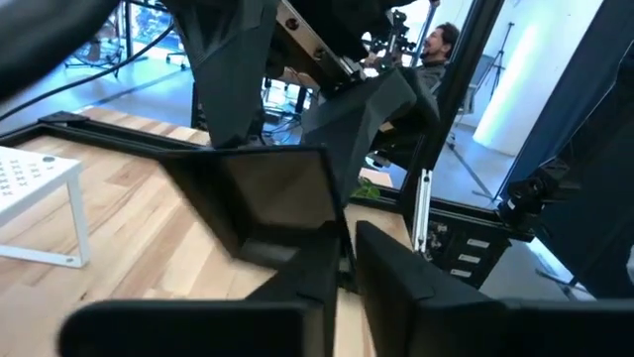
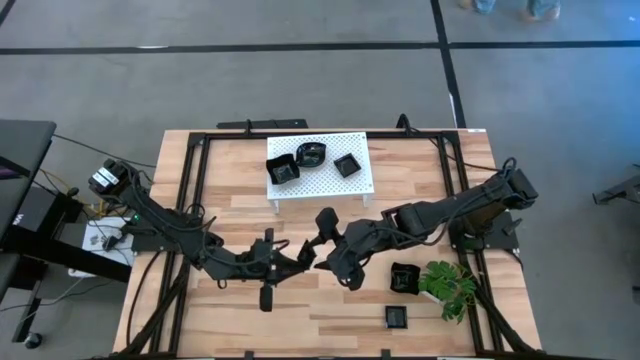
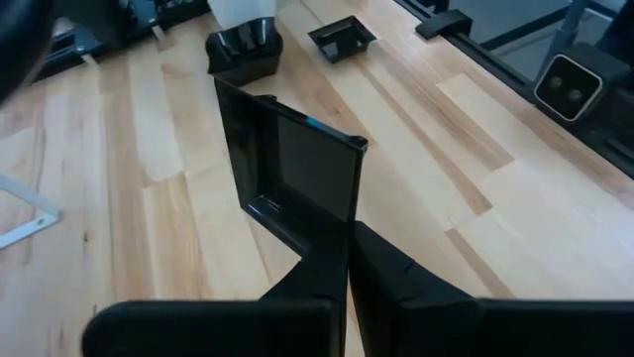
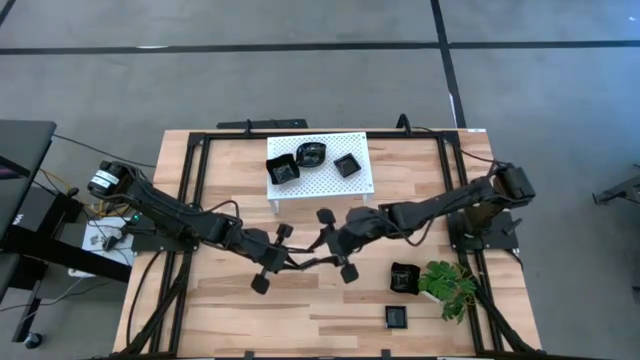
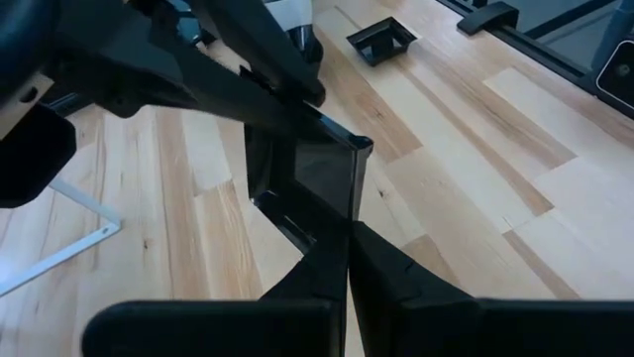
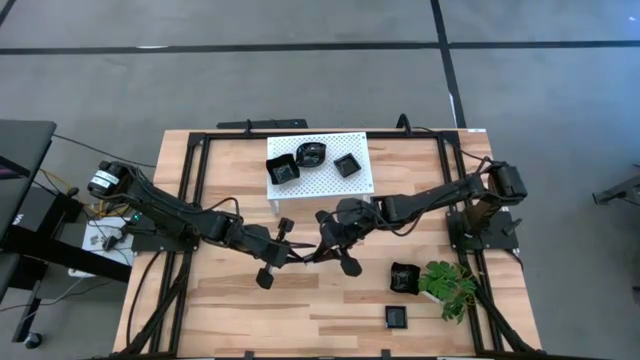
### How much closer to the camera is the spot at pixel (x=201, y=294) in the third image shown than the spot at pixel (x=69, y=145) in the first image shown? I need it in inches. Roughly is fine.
14 inches.

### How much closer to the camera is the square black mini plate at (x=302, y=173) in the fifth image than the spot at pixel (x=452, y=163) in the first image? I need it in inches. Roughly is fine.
143 inches.

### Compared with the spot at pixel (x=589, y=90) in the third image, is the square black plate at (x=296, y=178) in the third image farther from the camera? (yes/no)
No.

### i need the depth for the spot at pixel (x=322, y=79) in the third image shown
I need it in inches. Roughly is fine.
~14 inches.

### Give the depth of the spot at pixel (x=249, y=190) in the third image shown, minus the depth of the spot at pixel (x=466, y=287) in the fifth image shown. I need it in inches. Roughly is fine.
-3 inches.

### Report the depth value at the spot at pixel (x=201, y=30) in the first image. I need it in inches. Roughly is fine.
~5 inches.

